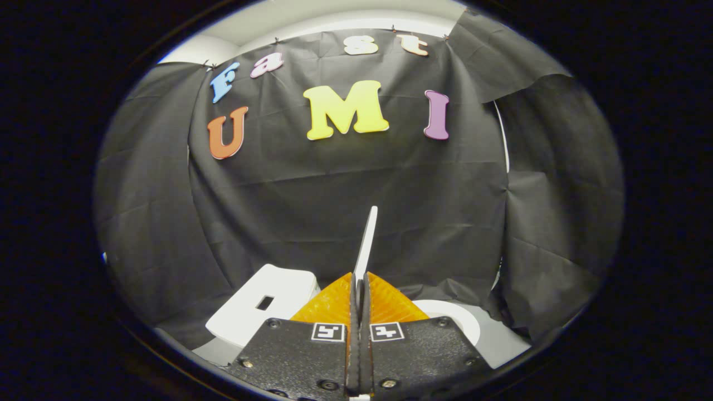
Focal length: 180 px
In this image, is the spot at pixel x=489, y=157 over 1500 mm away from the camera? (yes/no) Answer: No
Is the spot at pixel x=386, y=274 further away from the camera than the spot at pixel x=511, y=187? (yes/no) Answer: Yes
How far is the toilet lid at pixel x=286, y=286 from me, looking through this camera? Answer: Approx. 396 mm
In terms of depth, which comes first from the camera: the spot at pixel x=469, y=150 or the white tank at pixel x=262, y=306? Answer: The white tank at pixel x=262, y=306
